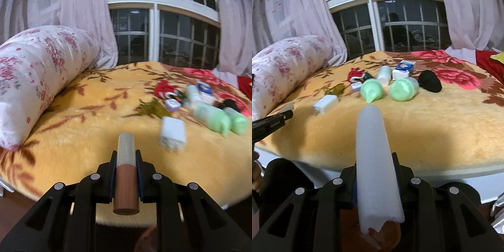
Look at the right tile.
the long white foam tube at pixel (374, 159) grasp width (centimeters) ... 3
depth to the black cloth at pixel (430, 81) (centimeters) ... 30
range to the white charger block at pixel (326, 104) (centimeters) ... 25
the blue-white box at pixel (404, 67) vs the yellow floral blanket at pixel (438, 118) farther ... blue-white box
